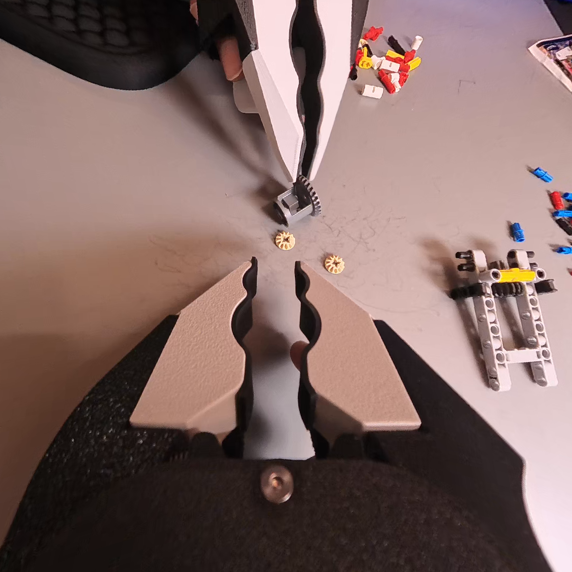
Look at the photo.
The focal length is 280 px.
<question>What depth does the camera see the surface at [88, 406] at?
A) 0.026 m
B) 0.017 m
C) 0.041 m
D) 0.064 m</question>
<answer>D</answer>
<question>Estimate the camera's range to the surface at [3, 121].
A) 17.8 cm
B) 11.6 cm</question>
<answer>A</answer>
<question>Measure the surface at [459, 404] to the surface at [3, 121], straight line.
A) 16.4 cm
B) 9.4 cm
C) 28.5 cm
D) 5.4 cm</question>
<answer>C</answer>
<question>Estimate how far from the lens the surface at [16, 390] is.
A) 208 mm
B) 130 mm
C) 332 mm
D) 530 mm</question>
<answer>B</answer>
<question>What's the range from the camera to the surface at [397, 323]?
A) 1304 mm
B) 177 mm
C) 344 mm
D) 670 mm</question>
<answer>B</answer>
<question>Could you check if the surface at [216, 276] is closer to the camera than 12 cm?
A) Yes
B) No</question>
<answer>B</answer>
